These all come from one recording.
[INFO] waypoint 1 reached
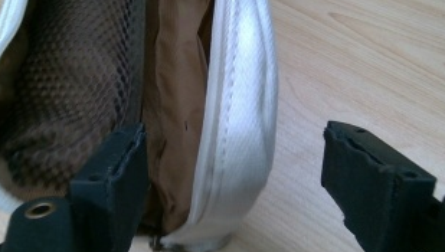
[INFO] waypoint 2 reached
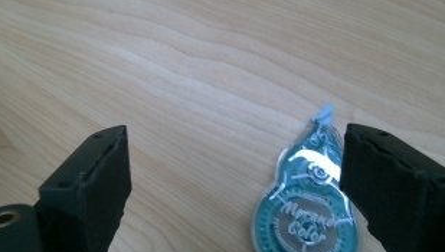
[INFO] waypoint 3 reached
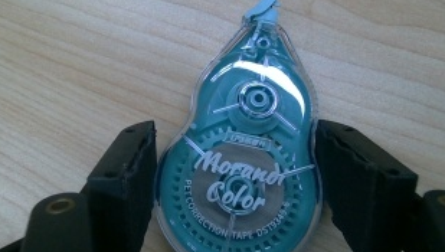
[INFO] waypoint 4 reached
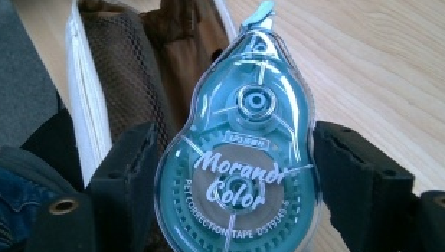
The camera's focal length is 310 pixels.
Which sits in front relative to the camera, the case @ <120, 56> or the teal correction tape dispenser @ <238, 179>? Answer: the teal correction tape dispenser
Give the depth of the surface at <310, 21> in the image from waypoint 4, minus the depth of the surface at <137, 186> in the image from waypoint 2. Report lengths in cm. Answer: 12.3 cm
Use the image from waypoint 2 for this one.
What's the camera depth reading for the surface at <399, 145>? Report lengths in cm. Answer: 8.4 cm
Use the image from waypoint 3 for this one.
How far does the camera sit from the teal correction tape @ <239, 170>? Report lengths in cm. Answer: 8.4 cm
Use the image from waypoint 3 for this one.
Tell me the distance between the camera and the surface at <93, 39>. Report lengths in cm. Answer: 11.6 cm
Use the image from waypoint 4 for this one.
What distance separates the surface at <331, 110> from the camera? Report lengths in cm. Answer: 25.7 cm
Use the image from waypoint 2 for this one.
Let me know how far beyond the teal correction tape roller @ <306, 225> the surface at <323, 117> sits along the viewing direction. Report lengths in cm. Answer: 2.9 cm
